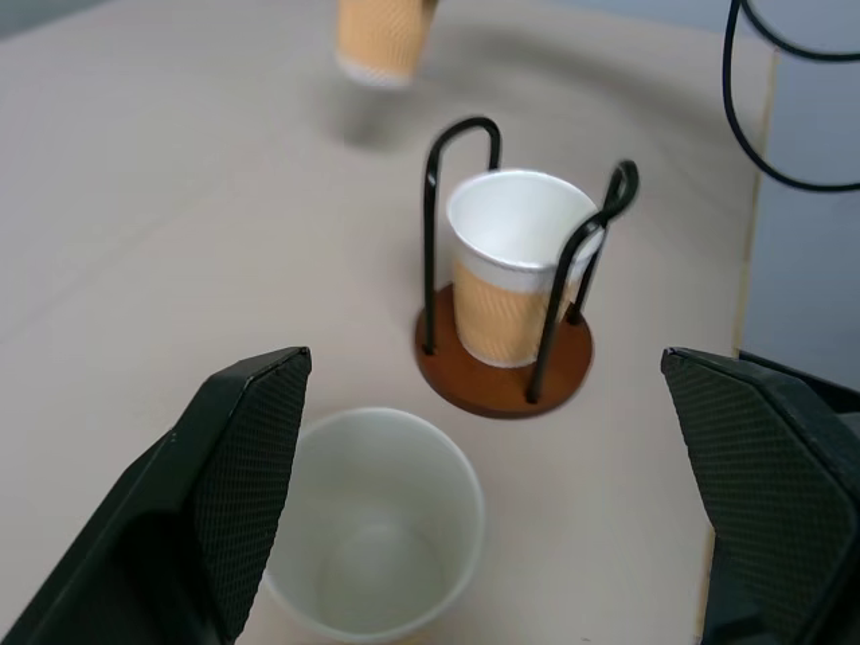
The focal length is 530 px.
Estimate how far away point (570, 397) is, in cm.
28.6
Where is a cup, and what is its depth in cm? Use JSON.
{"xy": [515, 218], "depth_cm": 27.5}
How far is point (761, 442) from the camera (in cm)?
7.3
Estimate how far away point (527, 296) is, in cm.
24.0
